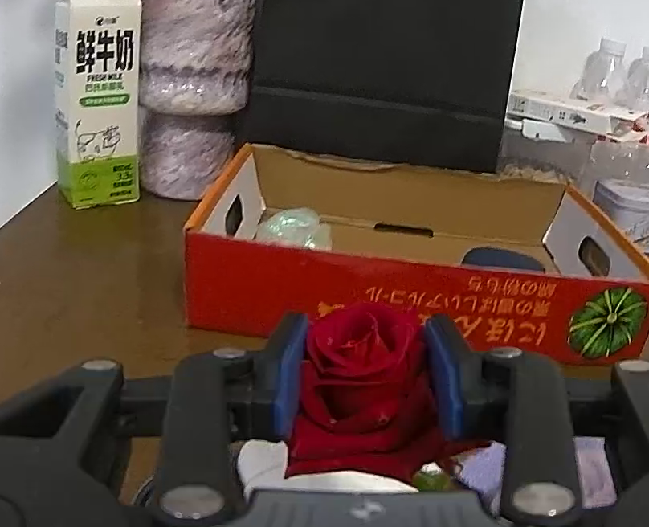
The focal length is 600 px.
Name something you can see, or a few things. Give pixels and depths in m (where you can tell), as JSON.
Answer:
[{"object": "milk carton", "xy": [95, 86], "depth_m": 0.524}, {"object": "red cardboard box", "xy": [413, 304]}, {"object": "black paper bag", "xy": [389, 38], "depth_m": 0.551}]

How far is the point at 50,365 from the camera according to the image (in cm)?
34.5

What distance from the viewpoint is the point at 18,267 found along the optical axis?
447mm

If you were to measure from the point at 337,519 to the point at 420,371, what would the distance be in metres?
0.081

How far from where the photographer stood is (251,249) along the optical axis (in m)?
0.374

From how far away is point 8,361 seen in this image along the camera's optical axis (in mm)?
340

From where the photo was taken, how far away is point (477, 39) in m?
0.544

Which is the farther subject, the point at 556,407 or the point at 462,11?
the point at 462,11

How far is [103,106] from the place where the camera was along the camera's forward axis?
0.537m

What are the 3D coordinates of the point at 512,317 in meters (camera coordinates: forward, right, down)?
(0.386, 0.124, 0.038)

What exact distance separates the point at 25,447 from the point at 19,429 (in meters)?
0.015

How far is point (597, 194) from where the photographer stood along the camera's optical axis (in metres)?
0.644

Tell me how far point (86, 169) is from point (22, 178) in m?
0.252

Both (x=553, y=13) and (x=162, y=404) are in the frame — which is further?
(x=553, y=13)

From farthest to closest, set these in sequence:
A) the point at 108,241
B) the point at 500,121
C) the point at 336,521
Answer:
the point at 500,121 → the point at 108,241 → the point at 336,521

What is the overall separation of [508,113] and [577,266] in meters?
0.186

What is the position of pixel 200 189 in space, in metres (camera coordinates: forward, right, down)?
(0.620, -0.131, -0.076)

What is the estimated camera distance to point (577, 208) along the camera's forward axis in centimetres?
54.7
